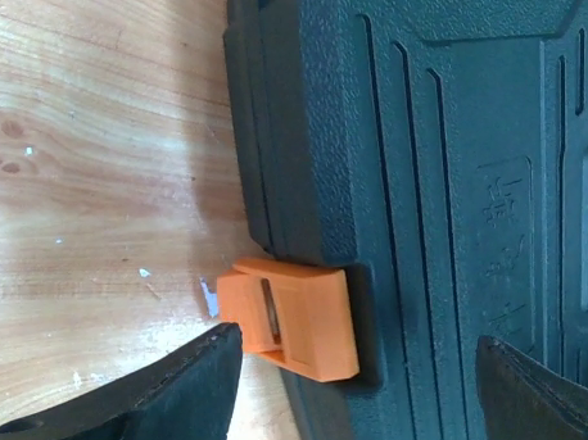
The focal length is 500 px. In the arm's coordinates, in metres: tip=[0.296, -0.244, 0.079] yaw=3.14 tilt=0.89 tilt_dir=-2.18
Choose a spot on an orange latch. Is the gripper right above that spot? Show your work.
Orange latch: pixel (289, 307)
Where the gripper would land: (351, 339)
Gap right in the picture ≈ -0.016 m
Gap up in the picture ≈ 0.010 m
Picture right, in the arm's axes = (cos(yaw), sin(yaw)) = (cos(3.14), sin(3.14)) = (-1.000, 0.002)
Picture up, in the arm's axes = (-sin(yaw), cos(yaw)) = (-0.002, -1.000)
Move = gap right × picture right + gap up × picture up = -0.016 × (-1.000, 0.002) + 0.010 × (-0.002, -1.000) = (0.016, -0.010) m
Goal = tip + move = (0.296, -0.244) + (0.016, -0.010) = (0.312, -0.254) m
Distance to move = √(0.016² + (-0.010)²) = 0.019 m
Lined up (within 0.02 m)? 0.019 < 0.02, so yes
